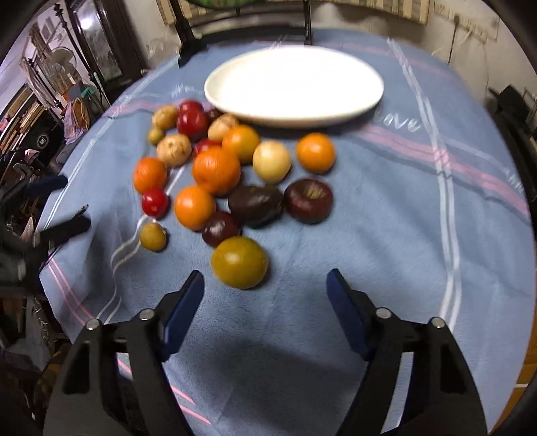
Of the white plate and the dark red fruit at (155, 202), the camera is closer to the dark red fruit.
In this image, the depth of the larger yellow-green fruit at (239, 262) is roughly 0.132 m.
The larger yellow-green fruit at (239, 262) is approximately 0.038 m in width.
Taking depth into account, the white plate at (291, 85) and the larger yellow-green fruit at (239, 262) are 0.267 m apart.
